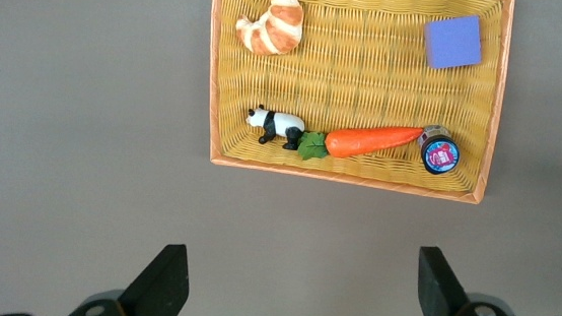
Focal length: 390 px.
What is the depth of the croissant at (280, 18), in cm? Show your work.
Real size ≈ 9.6 cm
Edges: (250, 49), (298, 1)
Size in pixels = sqrt((298 - 250)^2 + (49 - 1)^2) = 68 px
Distance = focal length * real size / size in pixels = 390 * 9.6 / 68 = 55.1 cm
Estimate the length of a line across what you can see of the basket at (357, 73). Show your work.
Real size ≈ 39.8 cm
Edges: (211, 65), (502, 98)
Size in pixels = sqrt((502 - 211)^2 + (98 - 65)^2) = 293 px
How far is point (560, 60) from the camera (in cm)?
55.6
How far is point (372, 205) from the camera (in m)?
0.629
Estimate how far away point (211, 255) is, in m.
0.681
